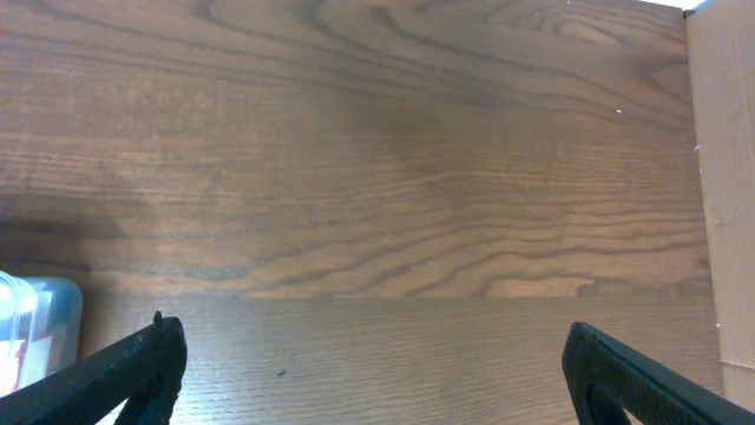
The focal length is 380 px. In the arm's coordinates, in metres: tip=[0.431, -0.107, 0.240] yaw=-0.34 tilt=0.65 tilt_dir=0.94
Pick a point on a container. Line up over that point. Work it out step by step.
Container: pixel (40, 300)
Spot straight below the gripper: (314, 302)
Gap right in the picture ≈ -0.178 m
Gap up in the picture ≈ 0.004 m
Picture right, in the arm's axes = (cos(yaw), sin(yaw)) = (cos(-0.34), sin(-0.34)) = (0.943, -0.333)
Picture up, in the arm's axes = (-sin(yaw), cos(yaw)) = (0.333, 0.943)
Move = gap right × picture right + gap up × picture up = -0.178 × (0.943, -0.333) + 0.004 × (0.333, 0.943) = (-0.167, 0.063) m
Target = tip + move = (0.431, -0.107) + (-0.167, 0.063) = (0.264, -0.044) m
Distance to move = √((-0.167)² + 0.063²) = 0.178 m
Lined up before the move (within 0.02 m)? 0.178 ≥ 0.02, so no
